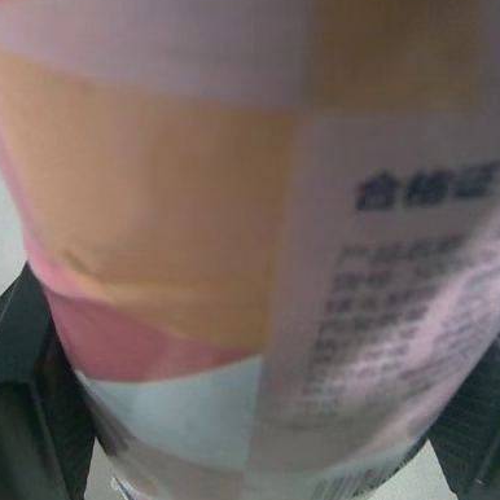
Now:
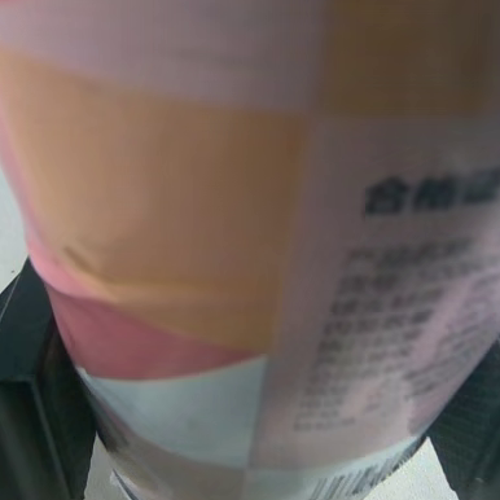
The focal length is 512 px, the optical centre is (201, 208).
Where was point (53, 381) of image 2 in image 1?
on the gripper
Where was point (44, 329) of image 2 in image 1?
on the gripper
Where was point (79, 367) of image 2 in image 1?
on the gripper
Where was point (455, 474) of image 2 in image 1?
on the gripper
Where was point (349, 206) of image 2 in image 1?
moved
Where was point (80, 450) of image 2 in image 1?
on the gripper
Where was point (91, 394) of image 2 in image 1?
on the gripper
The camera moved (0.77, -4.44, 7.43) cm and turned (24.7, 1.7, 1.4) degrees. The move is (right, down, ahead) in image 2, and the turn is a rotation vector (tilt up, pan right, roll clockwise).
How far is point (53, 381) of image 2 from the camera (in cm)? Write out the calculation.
Match in image 1: it moves with the camera, so can't triangulate
Estimated depth ≈ 6.1 cm
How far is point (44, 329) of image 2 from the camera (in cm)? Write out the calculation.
Match in image 1: it moves with the camera, so can't triangulate
Estimated depth ≈ 6.3 cm
